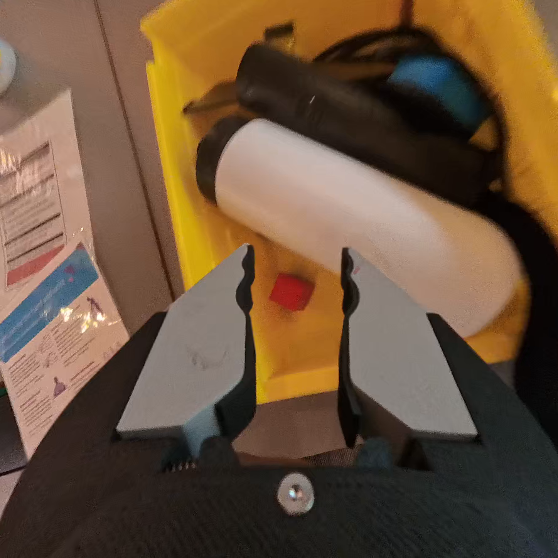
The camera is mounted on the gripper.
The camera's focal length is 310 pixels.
How far from the camera would you say the spot at (x=328, y=222) is?
Answer:
0.179 meters.
How far back from the lens is the spot at (x=456, y=258)?
Answer:
0.159 meters.
What depth would a depth sensor at the camera report for the spot at (x=441, y=332)?
Answer:
0.083 meters.
Distance of the spot at (x=25, y=137) relative to the spot at (x=328, y=222)?
Answer:
0.504 meters.
